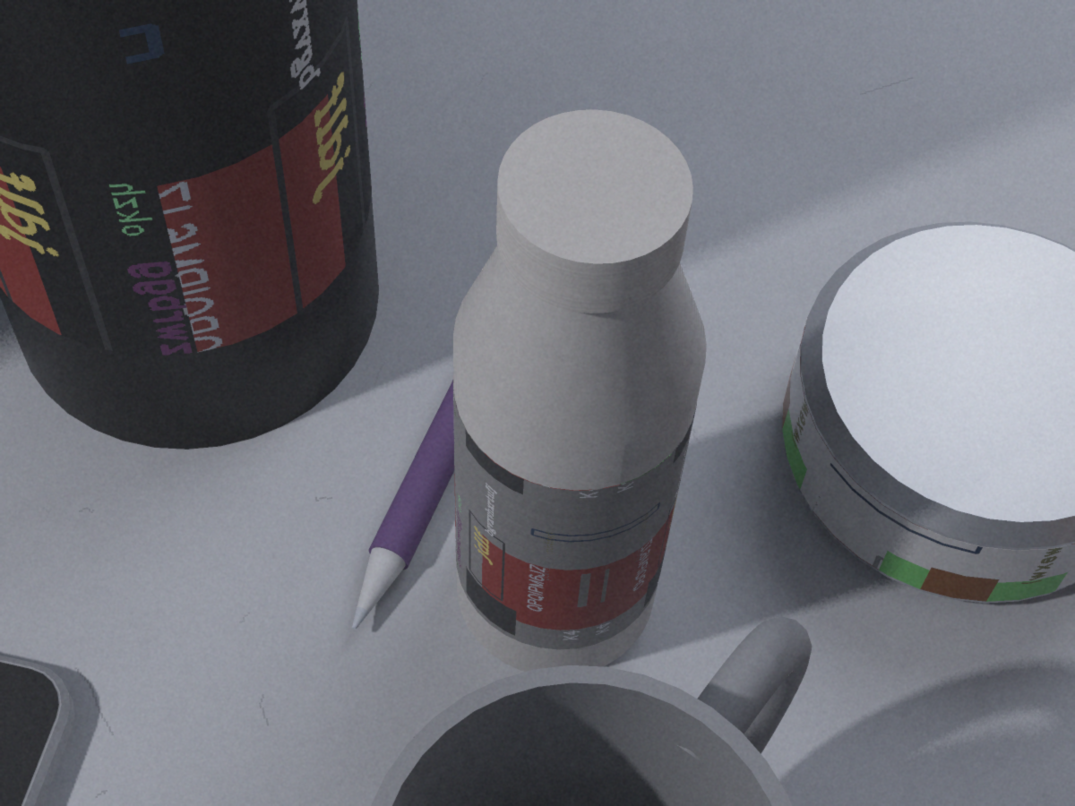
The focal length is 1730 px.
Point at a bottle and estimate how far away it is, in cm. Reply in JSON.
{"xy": [574, 392], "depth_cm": 28.2}
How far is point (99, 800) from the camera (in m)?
0.356
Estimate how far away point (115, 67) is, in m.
0.292
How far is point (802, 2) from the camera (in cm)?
48.1
